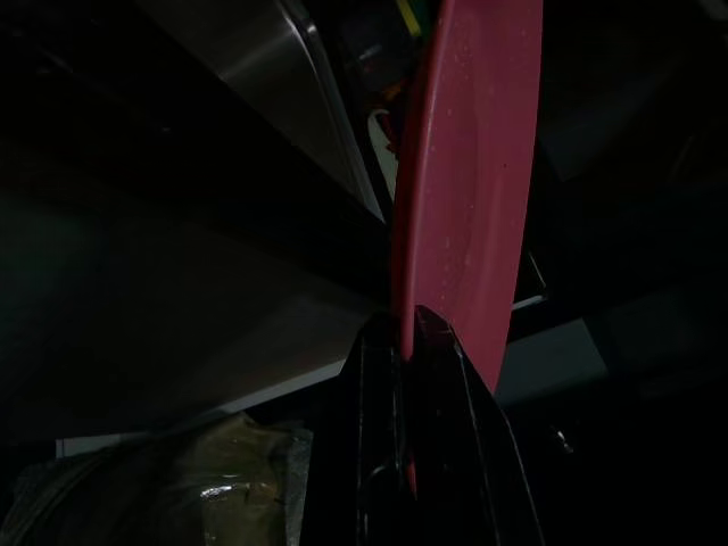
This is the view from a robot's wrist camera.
Which is further off, the spot at x=234, y=41 or the spot at x=526, y=44?

the spot at x=234, y=41

Can you estimate how far the spot at x=410, y=331 is from the spot at x=495, y=314?

0.151 m

So is the spot at x=503, y=267 further from the camera than 0.17 m, would you say?

yep

Depth of the spot at x=410, y=331 from the viewer?

0.091 m

So how far away from us is the spot at x=484, y=455 in this picture?

0.068 m

